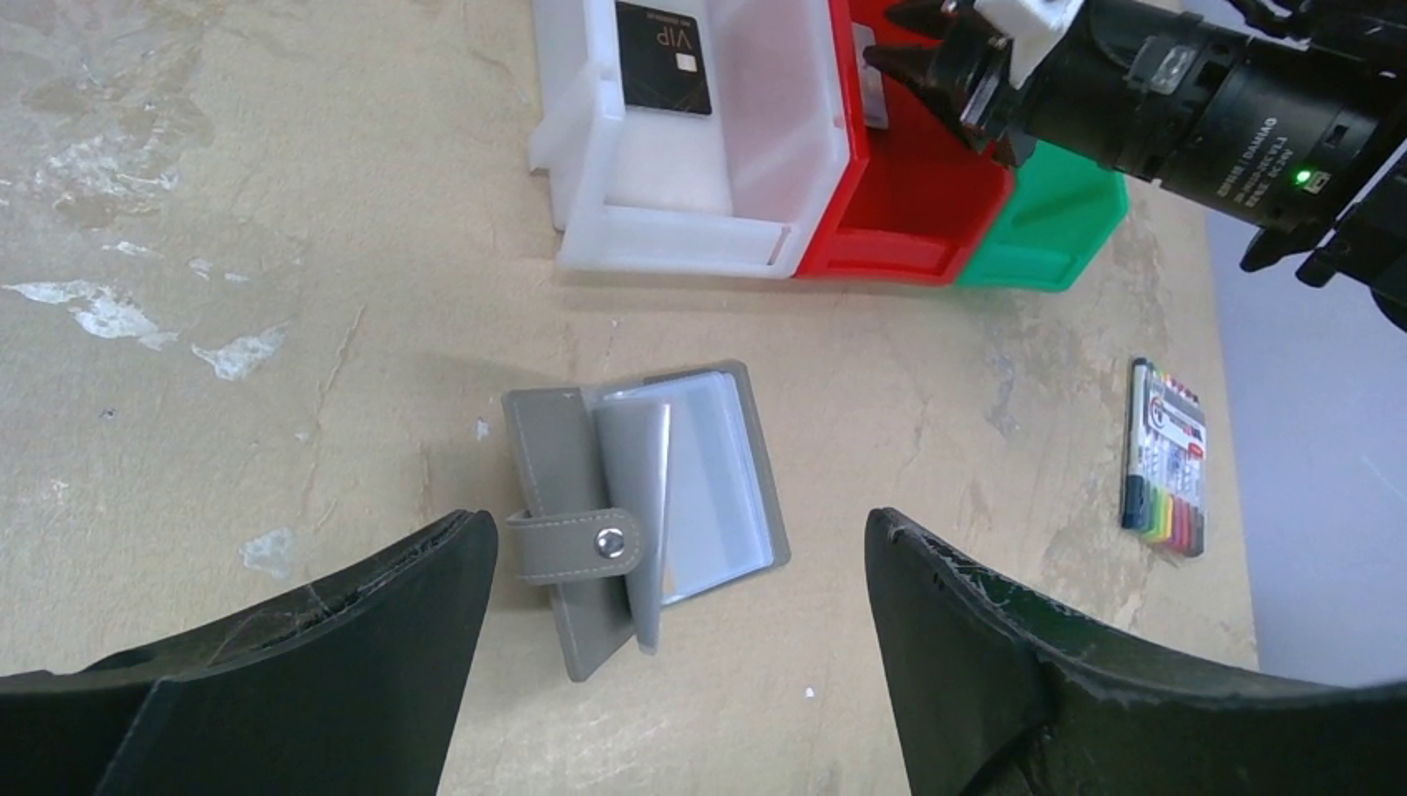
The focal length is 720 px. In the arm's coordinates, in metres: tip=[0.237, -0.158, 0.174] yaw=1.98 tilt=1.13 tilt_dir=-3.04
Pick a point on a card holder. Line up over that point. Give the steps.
Card holder: pixel (647, 526)
Going straight down, the gripper lands at: (527, 534)
Error right in the picture ~ 0.044 m
Error up in the picture ~ 0.003 m
Picture right, in the arm's axes = (cos(yaw), sin(yaw)) = (cos(1.98), sin(1.98)) = (-0.398, 0.917)
Picture up, in the arm's axes = (-sin(yaw), cos(yaw)) = (-0.917, -0.398)
Move = error right * picture right + error up * picture up = 0.044 * (-0.398, 0.917) + 0.003 * (-0.917, -0.398) = (-0.020, 0.039) m
Goal = tip + move = (0.237, -0.158) + (-0.020, 0.039) = (0.217, -0.119) m
Length of the move = sqrt((-0.020)**2 + 0.039**2) = 0.044 m
Lined up before moving (within 0.02 m)? 0.044 >= 0.02, so no
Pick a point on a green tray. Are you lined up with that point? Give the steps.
Green tray: pixel (1067, 208)
Going straight down, the gripper lands at: (527, 534)
Error right in the picture ~ 0.347 m
Error up in the picture ~ 0.212 m
Picture right, in the arm's axes = (cos(yaw), sin(yaw)) = (cos(1.98), sin(1.98)) = (-0.398, 0.917)
Picture up, in the arm's axes = (-sin(yaw), cos(yaw)) = (-0.917, -0.398)
Move = error right * picture right + error up * picture up = 0.347 * (-0.398, 0.917) + 0.212 * (-0.917, -0.398) = (-0.333, 0.234) m
Goal = tip + move = (0.237, -0.158) + (-0.333, 0.234) = (-0.096, 0.076) m
Length of the move = sqrt((-0.333)**2 + 0.234**2) = 0.407 m
Lined up (within 0.02 m)? 0.407 >= 0.02, so no
